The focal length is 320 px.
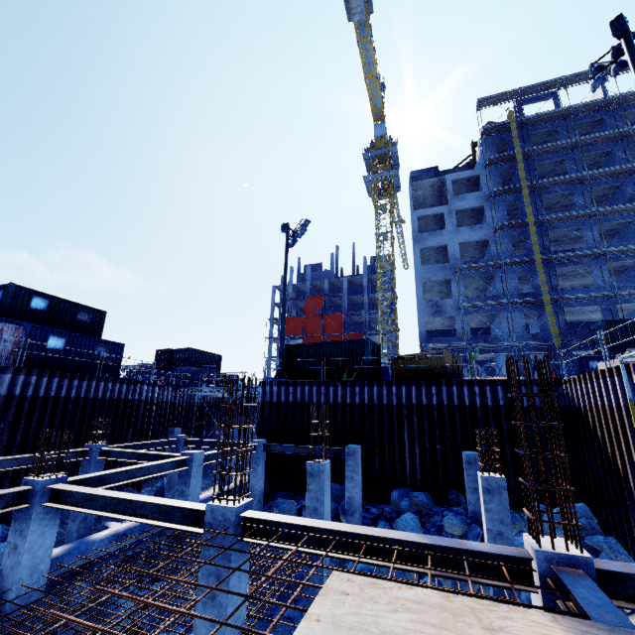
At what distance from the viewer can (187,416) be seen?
30062 millimetres

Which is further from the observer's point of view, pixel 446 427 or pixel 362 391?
pixel 362 391

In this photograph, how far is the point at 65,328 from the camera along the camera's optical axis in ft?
70.4

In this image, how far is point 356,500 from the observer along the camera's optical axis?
13938 mm

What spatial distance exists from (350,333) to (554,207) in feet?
112

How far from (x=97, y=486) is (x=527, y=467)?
9.97 m

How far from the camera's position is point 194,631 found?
16.8 ft

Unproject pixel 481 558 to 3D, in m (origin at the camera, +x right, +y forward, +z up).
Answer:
(2.27, 4.39, -3.33)

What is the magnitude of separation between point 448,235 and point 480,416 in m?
24.3

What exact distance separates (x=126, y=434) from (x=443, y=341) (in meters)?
27.7

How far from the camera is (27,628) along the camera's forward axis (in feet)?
21.7

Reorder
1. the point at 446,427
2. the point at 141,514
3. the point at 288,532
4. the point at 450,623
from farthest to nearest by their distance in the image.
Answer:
the point at 446,427 → the point at 141,514 → the point at 288,532 → the point at 450,623

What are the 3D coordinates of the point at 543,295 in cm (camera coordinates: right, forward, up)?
(1975, 2778, 195)

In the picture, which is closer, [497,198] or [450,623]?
[450,623]

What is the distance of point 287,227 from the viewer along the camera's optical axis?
75.8 ft

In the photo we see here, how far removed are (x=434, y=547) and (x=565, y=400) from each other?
13.8m

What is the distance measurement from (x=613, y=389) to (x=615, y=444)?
1855 millimetres

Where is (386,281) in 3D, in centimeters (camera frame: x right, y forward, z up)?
(1319, 6075, 693)

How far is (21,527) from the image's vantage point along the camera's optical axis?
686 cm

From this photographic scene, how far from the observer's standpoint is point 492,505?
8.30 metres

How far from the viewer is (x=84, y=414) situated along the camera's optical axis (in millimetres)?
17422

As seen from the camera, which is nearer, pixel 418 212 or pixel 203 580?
pixel 203 580

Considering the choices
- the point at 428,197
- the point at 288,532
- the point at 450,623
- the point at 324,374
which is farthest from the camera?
the point at 428,197
